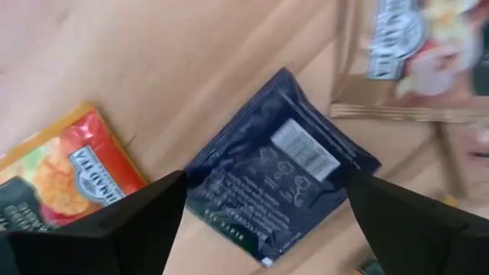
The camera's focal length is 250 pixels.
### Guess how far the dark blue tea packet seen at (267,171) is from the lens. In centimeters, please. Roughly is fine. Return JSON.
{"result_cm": 10}

